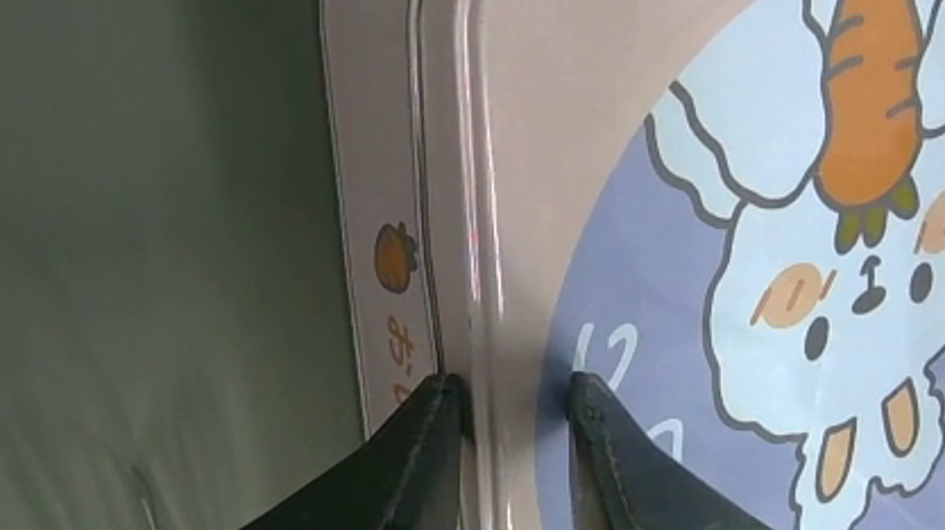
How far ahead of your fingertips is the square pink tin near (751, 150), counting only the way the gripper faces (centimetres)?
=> about 3.5 centimetres
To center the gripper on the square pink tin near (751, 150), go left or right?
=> right
